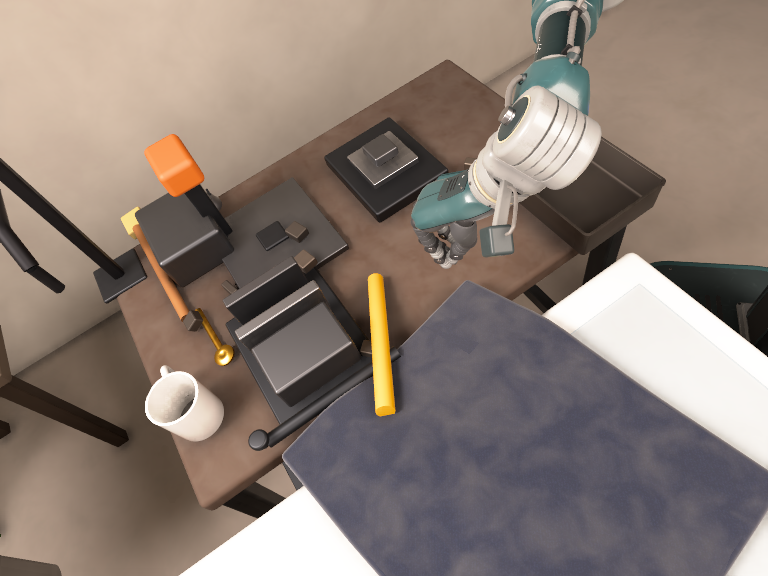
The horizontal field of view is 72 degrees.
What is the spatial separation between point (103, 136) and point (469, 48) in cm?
129.6

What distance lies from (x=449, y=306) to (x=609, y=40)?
1881mm

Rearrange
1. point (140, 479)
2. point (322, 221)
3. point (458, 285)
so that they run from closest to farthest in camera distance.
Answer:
point (458, 285) → point (322, 221) → point (140, 479)

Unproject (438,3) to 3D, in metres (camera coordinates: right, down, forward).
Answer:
(0.182, -0.949, 1.751)

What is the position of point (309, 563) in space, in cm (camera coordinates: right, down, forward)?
(-9.0, 33.2, 63.2)

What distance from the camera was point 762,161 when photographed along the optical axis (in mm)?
1691

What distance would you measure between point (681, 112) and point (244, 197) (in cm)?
162.1

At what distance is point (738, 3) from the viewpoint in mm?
2098

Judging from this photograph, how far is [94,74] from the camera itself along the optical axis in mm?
1329

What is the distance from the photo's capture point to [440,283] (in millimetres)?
861

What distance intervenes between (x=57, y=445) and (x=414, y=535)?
4.929 feet

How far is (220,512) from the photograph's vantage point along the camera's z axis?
4.717 feet

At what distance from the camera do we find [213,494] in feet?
2.463

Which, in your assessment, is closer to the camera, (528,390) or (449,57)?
(528,390)

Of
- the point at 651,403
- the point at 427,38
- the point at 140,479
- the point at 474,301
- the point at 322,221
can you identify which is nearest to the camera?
the point at 651,403

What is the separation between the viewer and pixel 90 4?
48.28 inches

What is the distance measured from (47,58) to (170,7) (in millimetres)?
317

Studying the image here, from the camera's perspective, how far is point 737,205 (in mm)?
1625

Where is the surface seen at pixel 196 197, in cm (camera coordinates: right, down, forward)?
(-32.0, -15.4, 89.5)

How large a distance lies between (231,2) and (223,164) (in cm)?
49.2

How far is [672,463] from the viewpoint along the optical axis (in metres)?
0.597

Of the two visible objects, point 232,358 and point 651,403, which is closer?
point 651,403

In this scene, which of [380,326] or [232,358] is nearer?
[380,326]
